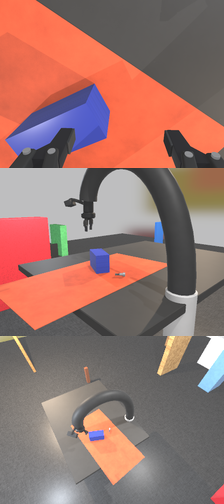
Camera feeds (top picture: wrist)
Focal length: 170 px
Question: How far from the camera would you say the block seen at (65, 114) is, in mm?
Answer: It's roughly 217 millimeters from the lens.

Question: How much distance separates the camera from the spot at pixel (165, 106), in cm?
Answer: 28.8 centimeters.

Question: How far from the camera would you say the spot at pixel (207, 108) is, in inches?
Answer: It's 11.3 inches away.

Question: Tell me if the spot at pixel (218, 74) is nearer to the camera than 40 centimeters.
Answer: yes

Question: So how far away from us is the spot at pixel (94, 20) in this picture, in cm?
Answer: 25.1 centimeters, roughly.

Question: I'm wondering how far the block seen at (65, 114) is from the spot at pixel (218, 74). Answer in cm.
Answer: That's roughly 23.5 centimeters.

